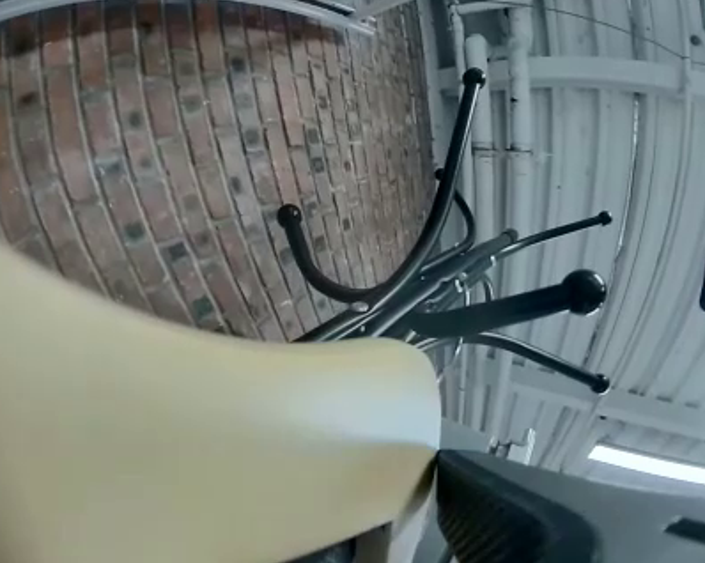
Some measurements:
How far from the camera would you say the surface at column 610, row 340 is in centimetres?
122.1 cm
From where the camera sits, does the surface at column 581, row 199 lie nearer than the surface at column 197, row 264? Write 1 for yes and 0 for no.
0
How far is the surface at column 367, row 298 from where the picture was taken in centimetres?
17.9 cm
